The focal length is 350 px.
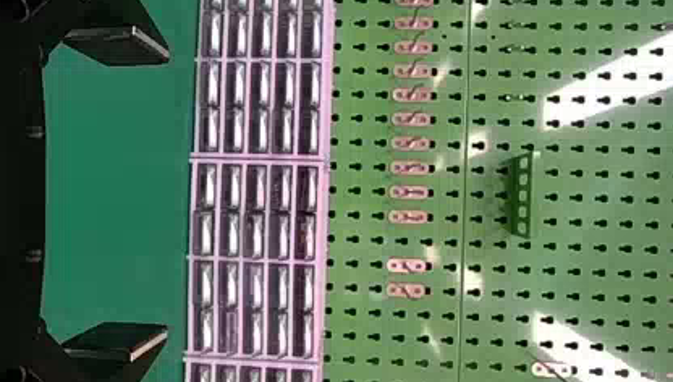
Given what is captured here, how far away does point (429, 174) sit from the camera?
2.322ft

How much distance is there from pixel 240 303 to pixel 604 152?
0.757 m

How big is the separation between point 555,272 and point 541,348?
15.6 cm

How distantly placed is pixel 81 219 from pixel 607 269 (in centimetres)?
87.5

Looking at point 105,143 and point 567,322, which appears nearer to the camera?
point 105,143

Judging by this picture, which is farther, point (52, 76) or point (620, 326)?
point (620, 326)

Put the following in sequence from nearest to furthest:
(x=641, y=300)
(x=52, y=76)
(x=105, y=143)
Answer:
(x=52, y=76) → (x=105, y=143) → (x=641, y=300)

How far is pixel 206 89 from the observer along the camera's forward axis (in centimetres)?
58.0

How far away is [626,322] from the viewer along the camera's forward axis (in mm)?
686

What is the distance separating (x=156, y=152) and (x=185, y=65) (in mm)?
163

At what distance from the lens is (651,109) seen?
0.691 metres

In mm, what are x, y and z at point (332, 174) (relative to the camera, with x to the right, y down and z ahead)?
(-8, -35, 720)

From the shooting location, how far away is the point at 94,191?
1.207 feet

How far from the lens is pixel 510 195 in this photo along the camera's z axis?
69.3 centimetres

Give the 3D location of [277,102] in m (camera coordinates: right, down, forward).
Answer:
(-0.098, -0.146, 0.582)

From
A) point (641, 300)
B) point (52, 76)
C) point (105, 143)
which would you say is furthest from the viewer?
point (641, 300)

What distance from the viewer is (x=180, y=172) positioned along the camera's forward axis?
548mm

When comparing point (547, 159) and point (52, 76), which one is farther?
point (547, 159)

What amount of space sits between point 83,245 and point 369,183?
0.491m

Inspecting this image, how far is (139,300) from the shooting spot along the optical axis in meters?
0.449

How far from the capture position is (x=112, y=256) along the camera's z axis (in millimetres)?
397

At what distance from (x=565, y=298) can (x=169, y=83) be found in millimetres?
814

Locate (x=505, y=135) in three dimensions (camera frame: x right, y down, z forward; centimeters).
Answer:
(34.3, -11.3, 70.6)
